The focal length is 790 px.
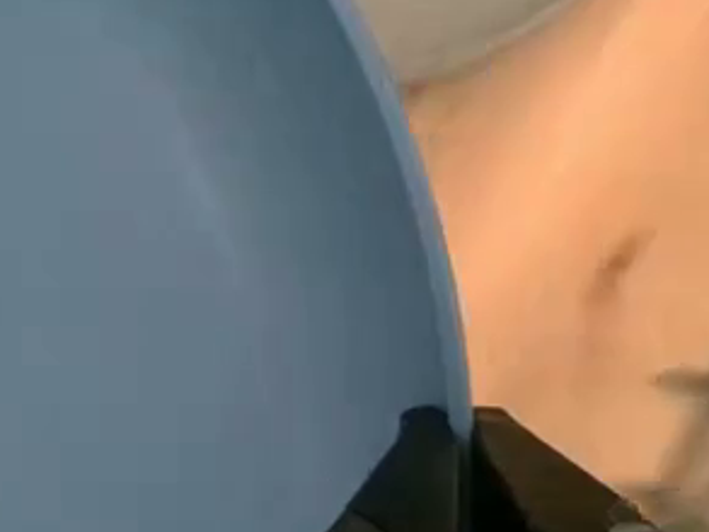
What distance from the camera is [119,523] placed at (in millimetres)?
134

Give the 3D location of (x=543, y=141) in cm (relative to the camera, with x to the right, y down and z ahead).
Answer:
(5.8, -3.8, 24.1)

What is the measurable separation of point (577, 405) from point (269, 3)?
6.90 inches

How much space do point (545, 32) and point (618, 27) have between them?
24 mm

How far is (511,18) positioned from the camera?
240 mm

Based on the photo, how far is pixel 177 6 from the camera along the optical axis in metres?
0.119

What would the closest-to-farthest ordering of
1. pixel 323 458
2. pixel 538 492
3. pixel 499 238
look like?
pixel 538 492
pixel 323 458
pixel 499 238

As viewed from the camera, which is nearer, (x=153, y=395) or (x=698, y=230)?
(x=153, y=395)

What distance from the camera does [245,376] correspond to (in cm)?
12.8

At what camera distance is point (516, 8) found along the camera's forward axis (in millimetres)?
240

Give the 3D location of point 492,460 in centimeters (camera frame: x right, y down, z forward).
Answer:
(1.5, 2.1, 8.4)

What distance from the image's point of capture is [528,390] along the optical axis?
0.791 feet

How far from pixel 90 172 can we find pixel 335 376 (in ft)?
0.171

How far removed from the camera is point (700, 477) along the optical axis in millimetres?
252

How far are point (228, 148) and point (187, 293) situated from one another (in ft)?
0.082

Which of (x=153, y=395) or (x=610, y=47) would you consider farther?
(x=610, y=47)

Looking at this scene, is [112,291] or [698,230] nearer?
[112,291]

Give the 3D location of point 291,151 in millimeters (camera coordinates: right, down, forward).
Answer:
(-9, -17, 118)

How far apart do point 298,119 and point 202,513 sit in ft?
0.222

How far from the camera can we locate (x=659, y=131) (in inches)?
9.76

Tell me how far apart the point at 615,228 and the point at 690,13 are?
2.90 inches

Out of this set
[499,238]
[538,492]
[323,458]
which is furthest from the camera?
[499,238]

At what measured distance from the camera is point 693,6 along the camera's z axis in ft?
0.820
